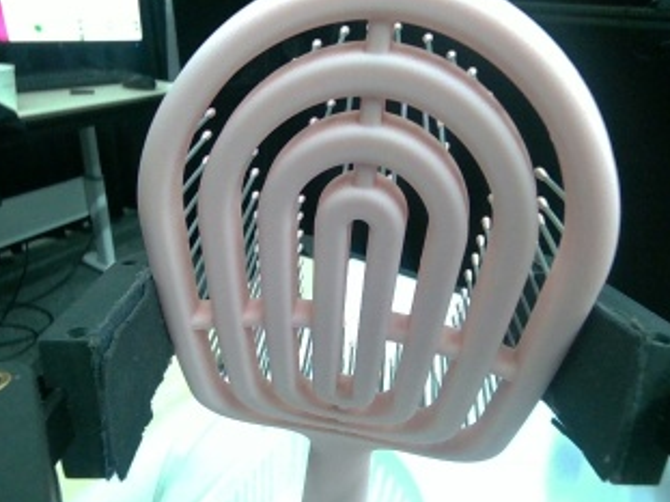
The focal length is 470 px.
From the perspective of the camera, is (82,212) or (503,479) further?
(82,212)

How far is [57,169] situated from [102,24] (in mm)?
551

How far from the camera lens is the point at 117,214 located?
83.52 inches

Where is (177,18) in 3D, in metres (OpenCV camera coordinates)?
(-0.468, -0.692, 1.340)

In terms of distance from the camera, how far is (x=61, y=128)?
3.135 ft

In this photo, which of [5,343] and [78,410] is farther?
[5,343]

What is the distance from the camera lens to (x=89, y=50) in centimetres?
155.5

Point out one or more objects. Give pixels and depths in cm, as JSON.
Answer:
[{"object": "monitor", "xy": [42, 11], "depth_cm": 127.3}]

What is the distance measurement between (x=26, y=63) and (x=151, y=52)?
605 millimetres

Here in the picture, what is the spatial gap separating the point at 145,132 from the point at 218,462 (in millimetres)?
2062

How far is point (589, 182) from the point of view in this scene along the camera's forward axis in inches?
2.66

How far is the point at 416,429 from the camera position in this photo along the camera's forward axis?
0.309 ft

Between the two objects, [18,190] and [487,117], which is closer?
[487,117]

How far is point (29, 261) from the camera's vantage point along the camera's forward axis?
68.85 inches

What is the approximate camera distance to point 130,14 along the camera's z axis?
1.528 metres

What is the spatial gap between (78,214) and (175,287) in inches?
71.64

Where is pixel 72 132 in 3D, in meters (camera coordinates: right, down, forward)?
(-0.986, -0.445, 1.663)

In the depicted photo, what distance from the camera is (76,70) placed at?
4.973ft
